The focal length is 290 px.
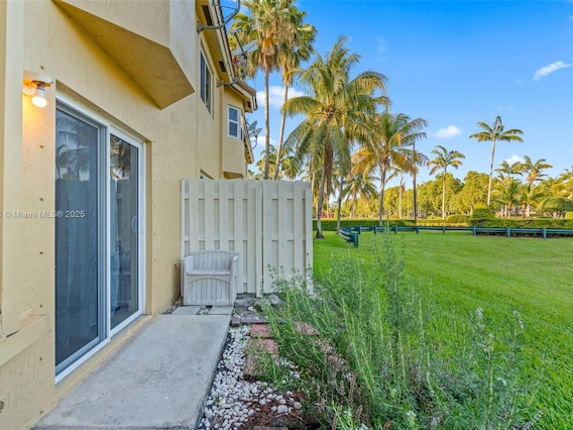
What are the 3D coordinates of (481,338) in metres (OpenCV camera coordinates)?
(0.95, 0.60, 1.44)

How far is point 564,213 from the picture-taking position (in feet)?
109

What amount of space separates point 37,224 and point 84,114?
3.83 feet

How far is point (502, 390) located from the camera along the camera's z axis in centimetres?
132

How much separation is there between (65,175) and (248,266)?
3.32 m

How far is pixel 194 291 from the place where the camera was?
15.2 ft

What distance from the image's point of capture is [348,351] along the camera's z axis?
1.92m

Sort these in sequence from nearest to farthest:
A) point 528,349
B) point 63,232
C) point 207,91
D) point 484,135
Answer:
point 63,232, point 528,349, point 207,91, point 484,135

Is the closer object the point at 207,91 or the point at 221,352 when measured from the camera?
the point at 221,352

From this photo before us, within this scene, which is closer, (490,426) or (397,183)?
(490,426)

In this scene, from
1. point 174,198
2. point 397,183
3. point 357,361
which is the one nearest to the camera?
point 357,361

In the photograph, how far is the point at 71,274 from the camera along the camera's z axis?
2.43 m

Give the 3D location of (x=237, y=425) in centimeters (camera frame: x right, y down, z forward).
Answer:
(-35, 150, 205)

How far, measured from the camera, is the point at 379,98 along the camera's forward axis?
739 inches

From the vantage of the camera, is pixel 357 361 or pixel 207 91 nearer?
pixel 357 361

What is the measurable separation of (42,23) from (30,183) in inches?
45.7

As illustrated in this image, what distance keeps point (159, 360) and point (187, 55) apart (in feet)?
11.8

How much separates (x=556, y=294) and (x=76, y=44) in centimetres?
850

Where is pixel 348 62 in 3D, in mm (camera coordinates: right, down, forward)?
(3545, -8820, 16831)

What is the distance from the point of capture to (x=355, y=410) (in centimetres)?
165

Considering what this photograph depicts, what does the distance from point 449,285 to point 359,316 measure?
5.16 m

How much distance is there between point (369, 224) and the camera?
31.5 metres

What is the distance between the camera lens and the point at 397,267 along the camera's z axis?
221 cm
